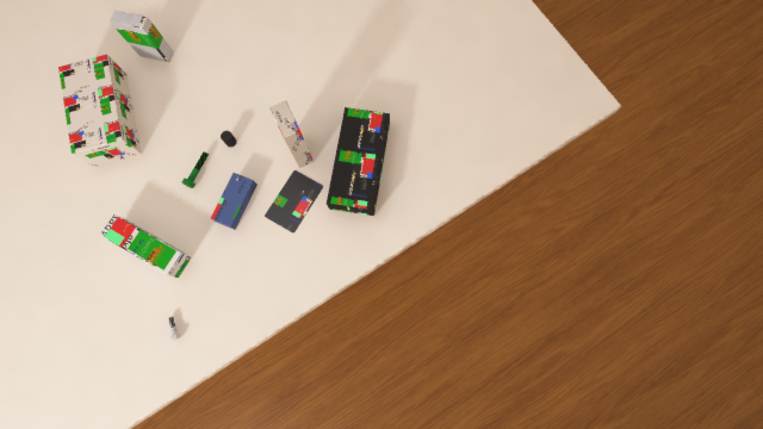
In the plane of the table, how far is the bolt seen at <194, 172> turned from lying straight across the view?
Around 65°
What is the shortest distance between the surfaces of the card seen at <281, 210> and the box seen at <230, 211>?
Around 0.031 metres
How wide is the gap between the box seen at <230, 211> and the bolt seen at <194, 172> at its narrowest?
Around 0.052 metres
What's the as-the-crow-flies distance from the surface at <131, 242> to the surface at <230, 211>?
Around 0.143 metres
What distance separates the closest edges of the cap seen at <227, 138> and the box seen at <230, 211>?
Around 0.051 metres
